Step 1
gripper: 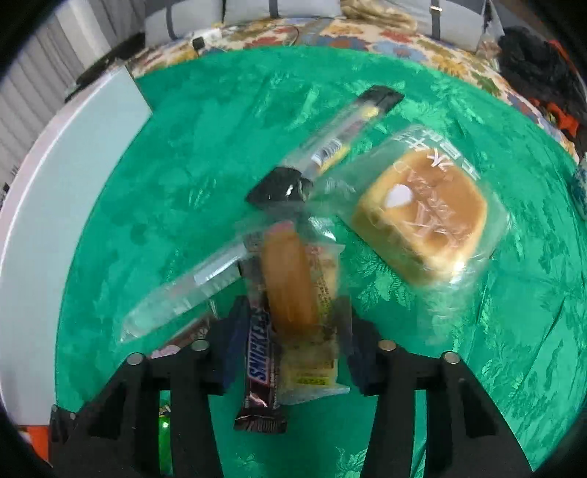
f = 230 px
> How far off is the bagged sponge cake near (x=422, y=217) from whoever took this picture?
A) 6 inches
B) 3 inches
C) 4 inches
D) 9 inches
C
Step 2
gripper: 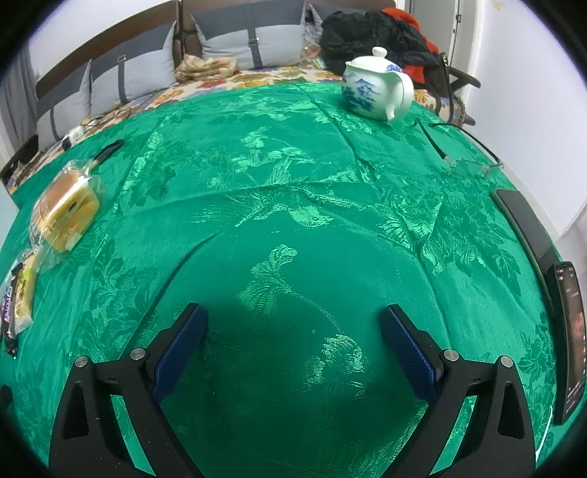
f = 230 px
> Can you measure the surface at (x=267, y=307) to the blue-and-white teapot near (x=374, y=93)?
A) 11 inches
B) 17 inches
A
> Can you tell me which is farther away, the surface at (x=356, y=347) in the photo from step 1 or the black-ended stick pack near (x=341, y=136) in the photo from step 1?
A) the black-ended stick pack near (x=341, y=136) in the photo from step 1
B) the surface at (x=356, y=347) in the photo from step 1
A
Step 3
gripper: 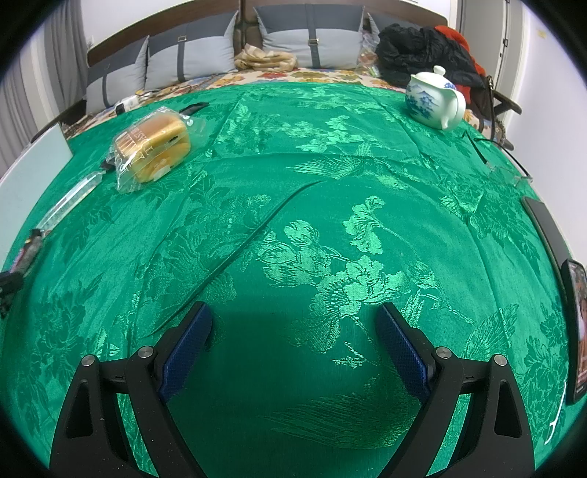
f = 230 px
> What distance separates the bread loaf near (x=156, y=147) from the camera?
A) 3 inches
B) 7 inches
B
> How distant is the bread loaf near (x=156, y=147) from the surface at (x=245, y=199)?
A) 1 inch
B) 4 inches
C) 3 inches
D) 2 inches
B
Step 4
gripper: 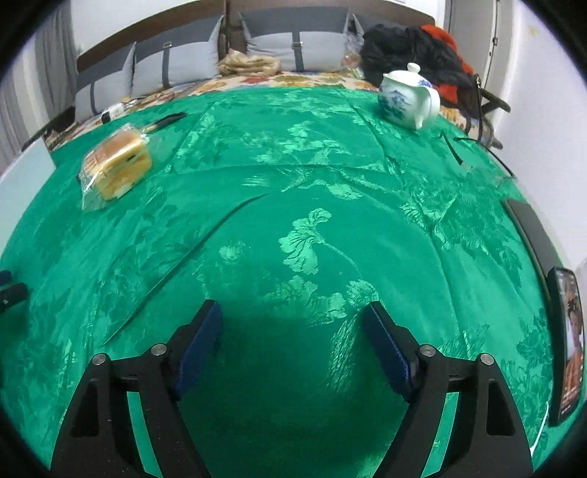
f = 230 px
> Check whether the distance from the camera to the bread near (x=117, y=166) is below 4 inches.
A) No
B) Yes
A
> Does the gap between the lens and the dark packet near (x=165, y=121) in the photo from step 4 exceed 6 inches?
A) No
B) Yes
B
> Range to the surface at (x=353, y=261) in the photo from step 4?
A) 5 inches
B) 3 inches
A
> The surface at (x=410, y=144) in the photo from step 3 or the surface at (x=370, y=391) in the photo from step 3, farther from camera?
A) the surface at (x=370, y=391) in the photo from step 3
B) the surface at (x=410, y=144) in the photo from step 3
B
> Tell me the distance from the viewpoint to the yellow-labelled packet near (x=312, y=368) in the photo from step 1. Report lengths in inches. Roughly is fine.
4 inches.
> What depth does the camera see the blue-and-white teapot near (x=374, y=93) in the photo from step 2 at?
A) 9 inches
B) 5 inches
A
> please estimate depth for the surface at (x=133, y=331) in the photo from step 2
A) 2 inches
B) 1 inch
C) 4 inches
C
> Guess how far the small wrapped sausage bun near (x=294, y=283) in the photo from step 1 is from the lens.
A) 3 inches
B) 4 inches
B
